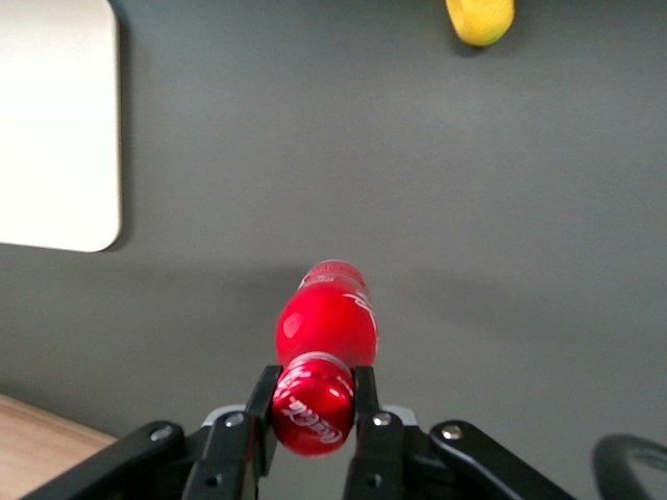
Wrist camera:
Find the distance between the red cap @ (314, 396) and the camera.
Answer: I'd estimate 121 millimetres.
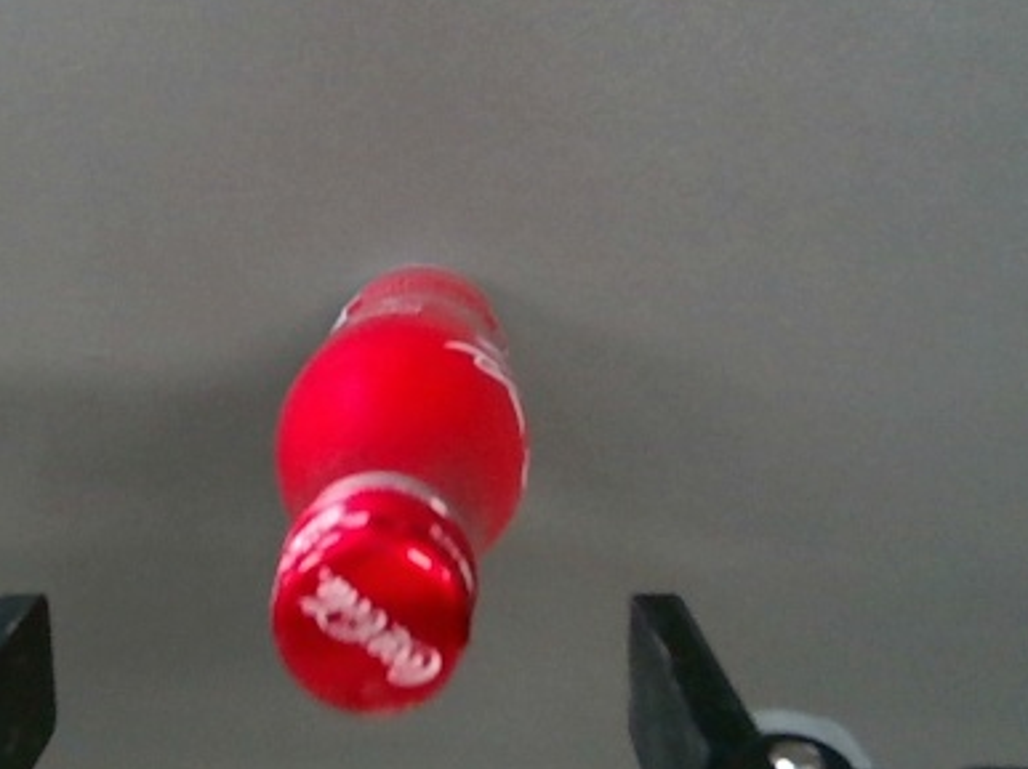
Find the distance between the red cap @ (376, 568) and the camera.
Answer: I'd estimate 127 millimetres.
